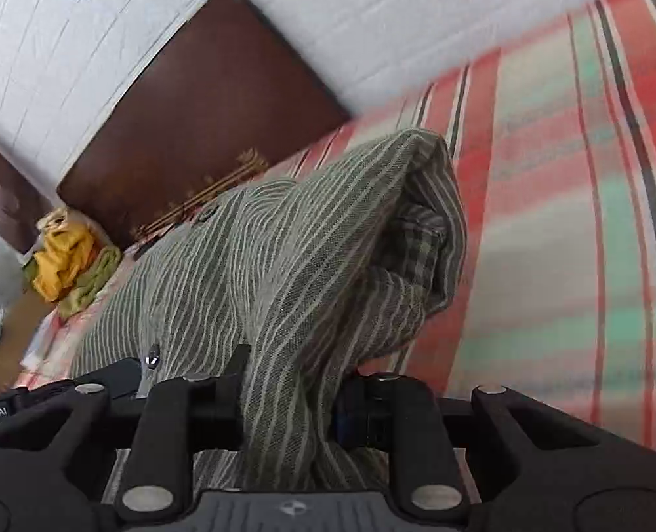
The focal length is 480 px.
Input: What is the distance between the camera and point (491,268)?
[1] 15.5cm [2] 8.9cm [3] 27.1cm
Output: [3] 27.1cm
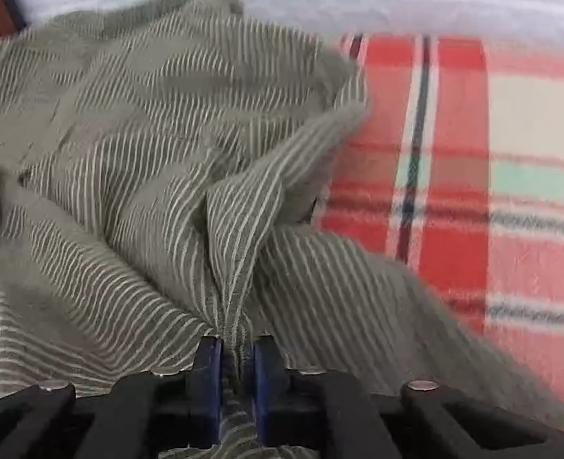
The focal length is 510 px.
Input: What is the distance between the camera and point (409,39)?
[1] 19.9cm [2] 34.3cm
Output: [2] 34.3cm
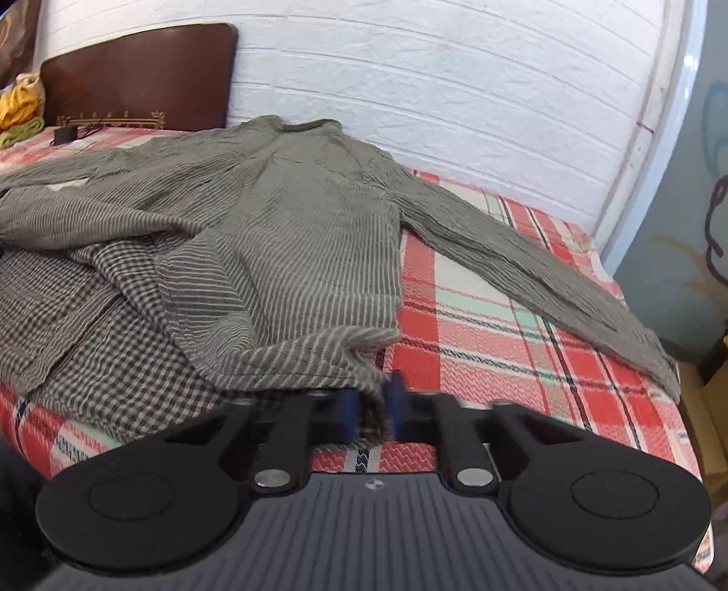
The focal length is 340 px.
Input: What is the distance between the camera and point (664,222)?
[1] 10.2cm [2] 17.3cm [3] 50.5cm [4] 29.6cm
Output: [3] 50.5cm
